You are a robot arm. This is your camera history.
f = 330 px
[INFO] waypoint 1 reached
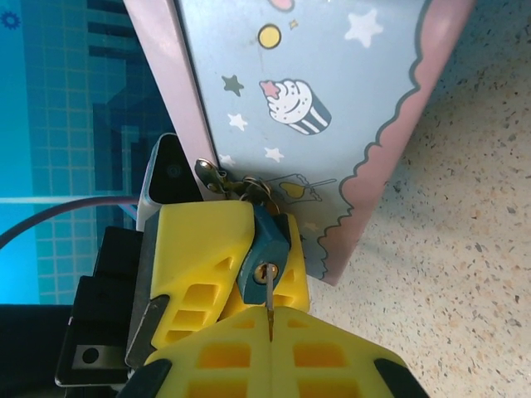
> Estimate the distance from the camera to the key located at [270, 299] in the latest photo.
The z-distance from the camera to the key located at [270, 299] in the latest photo is 94 millimetres.
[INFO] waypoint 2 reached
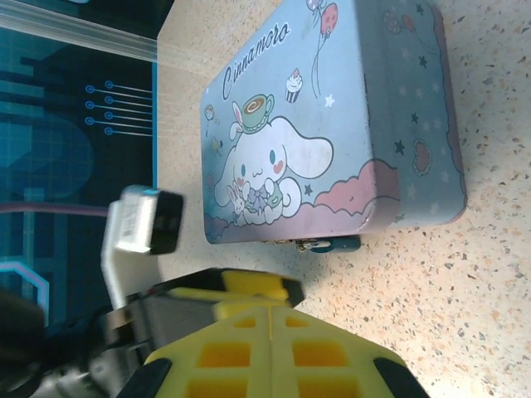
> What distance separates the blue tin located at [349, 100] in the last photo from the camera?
From the lens, the blue tin located at [349, 100] in the last photo is about 134 millimetres away.
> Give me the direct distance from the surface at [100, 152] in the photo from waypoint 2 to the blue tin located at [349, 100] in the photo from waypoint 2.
The Euclidean distance from the surface at [100, 152] in the photo from waypoint 2 to the blue tin located at [349, 100] in the photo from waypoint 2 measures 723 millimetres.
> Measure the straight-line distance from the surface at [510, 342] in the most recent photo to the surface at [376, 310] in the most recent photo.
The direct distance between the surface at [510, 342] in the most recent photo and the surface at [376, 310] in the most recent photo works out to 76 millimetres.
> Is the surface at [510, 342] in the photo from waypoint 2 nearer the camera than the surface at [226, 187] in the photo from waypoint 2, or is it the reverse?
Of the surface at [510, 342] in the photo from waypoint 2 and the surface at [226, 187] in the photo from waypoint 2, nearest the camera position is the surface at [510, 342] in the photo from waypoint 2.
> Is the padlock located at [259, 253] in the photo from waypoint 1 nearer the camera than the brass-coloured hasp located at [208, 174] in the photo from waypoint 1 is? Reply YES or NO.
YES
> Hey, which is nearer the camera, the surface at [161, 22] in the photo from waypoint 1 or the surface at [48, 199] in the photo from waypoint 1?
Between the surface at [161, 22] in the photo from waypoint 1 and the surface at [48, 199] in the photo from waypoint 1, the one that comes first in depth is the surface at [161, 22] in the photo from waypoint 1.
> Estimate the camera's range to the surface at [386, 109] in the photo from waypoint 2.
The camera is separated from the surface at [386, 109] in the photo from waypoint 2 by 135 millimetres.
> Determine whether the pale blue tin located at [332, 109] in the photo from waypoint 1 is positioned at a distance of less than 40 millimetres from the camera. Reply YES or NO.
NO
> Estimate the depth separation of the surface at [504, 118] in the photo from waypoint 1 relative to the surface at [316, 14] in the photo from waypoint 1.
Seen from the camera, the surface at [504, 118] in the photo from waypoint 1 lies further off than the surface at [316, 14] in the photo from waypoint 1 by about 96 millimetres.
